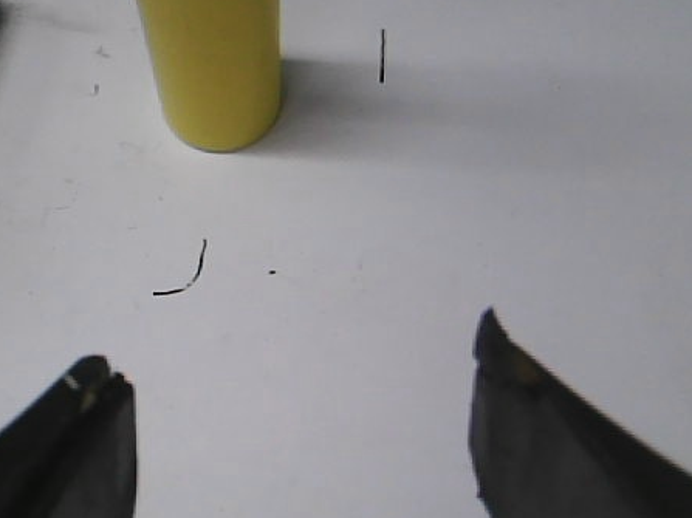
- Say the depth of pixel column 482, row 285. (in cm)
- Roughly 36.4 centimetres.
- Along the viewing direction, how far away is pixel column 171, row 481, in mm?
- About 317 millimetres.
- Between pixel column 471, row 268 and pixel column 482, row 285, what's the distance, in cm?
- The distance is about 0.9 centimetres.
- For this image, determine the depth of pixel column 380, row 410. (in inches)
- Around 13.2 inches.
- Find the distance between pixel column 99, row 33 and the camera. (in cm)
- It's 41.1 centimetres away.
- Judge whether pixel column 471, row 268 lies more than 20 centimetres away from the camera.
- yes
